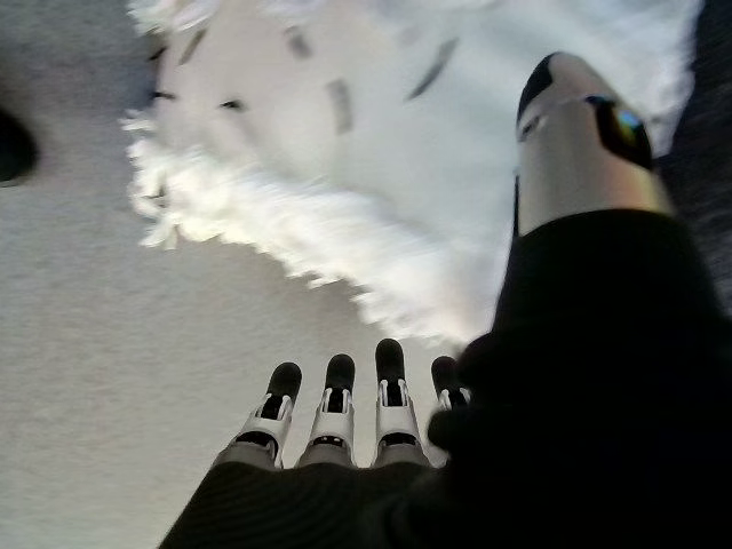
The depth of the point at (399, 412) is 11.2 centimetres.
